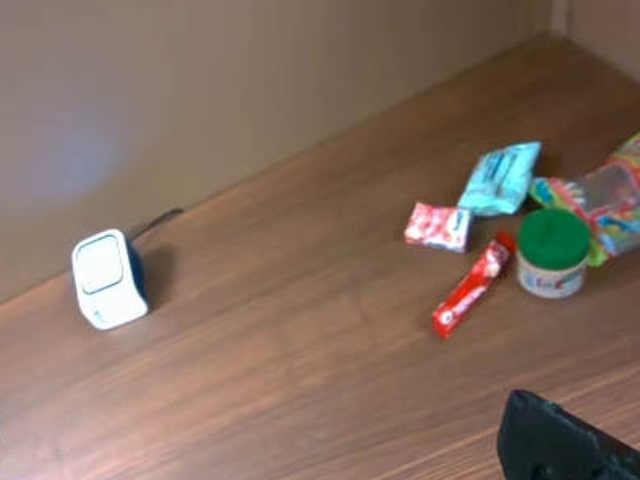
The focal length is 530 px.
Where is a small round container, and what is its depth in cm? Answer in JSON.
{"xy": [554, 232], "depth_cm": 54.8}
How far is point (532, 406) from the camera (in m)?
0.085
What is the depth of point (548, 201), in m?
0.638
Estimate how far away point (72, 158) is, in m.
0.775
